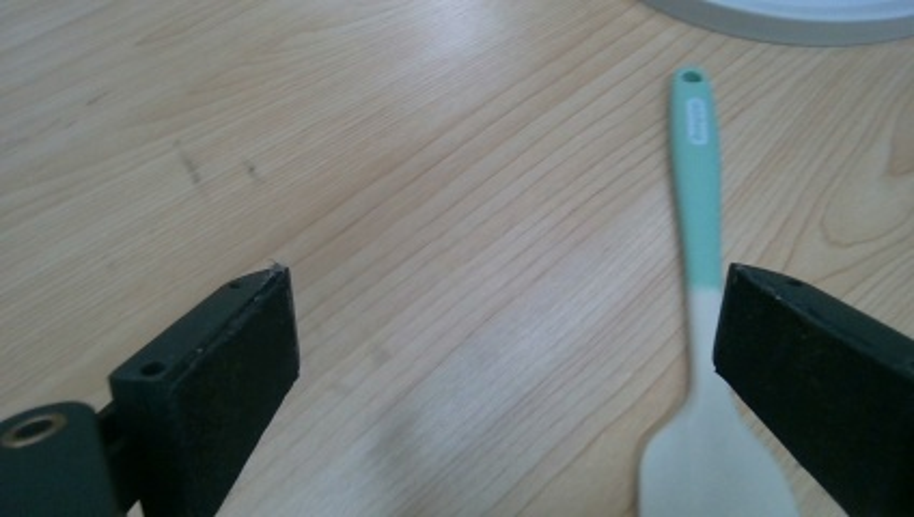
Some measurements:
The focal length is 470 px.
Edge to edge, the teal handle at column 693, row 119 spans 1.5 cm.
